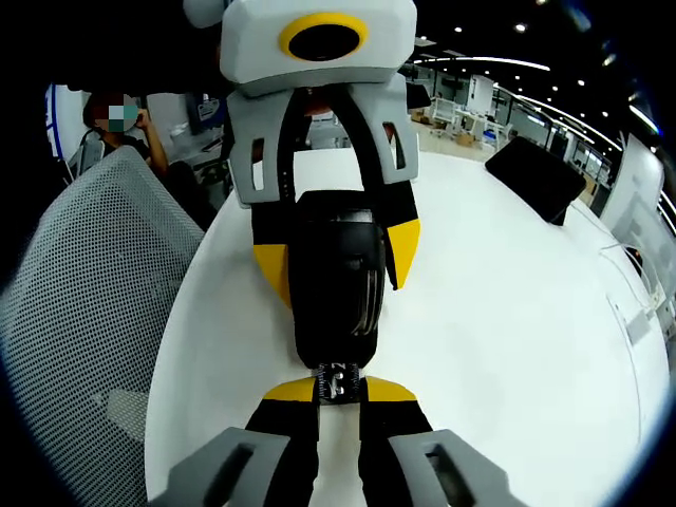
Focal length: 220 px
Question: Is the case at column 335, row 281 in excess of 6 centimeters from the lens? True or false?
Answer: true

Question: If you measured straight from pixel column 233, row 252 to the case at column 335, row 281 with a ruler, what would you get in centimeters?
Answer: 15.4

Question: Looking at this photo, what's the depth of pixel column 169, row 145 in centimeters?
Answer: 73.6

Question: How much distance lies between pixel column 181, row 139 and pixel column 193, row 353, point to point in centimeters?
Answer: 121.6

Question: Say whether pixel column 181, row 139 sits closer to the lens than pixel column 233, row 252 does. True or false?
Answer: false

